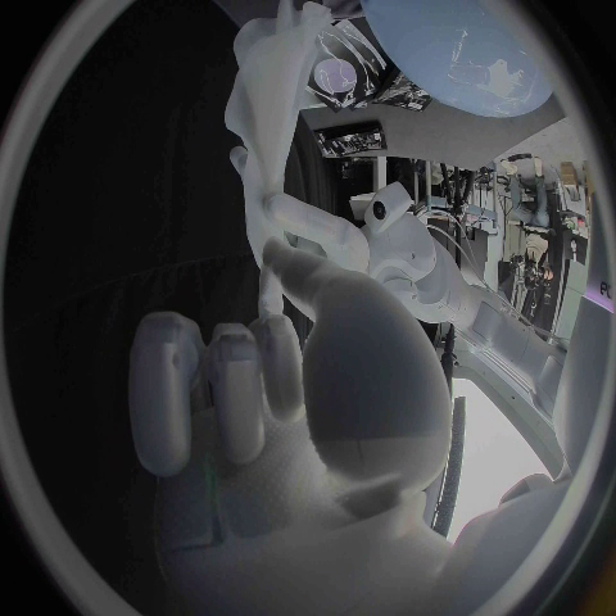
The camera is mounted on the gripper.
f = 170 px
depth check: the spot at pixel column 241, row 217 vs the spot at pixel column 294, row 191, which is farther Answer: The spot at pixel column 294, row 191.
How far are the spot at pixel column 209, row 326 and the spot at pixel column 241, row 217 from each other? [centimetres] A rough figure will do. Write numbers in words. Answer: Thirty-four centimetres.
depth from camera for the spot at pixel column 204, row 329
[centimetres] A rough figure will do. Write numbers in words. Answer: Fifty centimetres.
